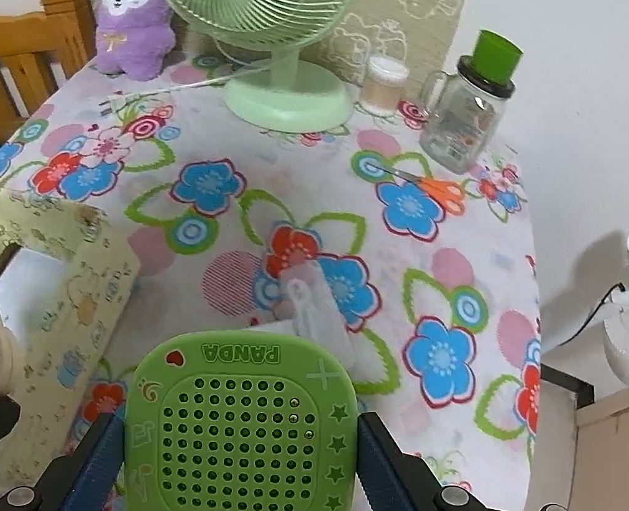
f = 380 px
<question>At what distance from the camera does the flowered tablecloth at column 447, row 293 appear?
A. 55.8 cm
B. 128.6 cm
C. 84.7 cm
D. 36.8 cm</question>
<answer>D</answer>
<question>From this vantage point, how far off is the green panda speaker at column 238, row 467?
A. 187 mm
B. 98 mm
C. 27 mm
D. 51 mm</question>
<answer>B</answer>
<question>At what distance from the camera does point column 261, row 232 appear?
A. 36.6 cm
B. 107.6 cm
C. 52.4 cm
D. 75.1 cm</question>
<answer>A</answer>
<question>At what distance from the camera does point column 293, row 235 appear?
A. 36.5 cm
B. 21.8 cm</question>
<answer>A</answer>
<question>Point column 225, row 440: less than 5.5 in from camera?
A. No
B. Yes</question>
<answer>B</answer>
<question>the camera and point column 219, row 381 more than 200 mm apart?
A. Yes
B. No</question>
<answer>B</answer>
